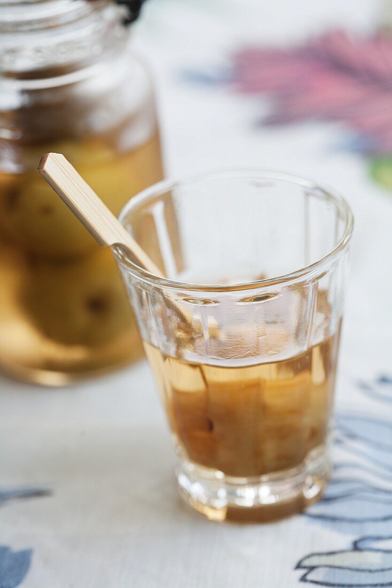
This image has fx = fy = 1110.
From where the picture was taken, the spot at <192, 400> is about 33.9 centimetres away.
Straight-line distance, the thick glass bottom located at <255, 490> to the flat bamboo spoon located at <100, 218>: 10.0 centimetres.
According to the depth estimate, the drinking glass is 31.9 centimetres from the camera.
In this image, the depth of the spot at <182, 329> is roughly 32.5 centimetres.
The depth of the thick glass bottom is 34.9 centimetres.
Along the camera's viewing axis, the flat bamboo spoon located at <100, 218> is 32.2 centimetres out.
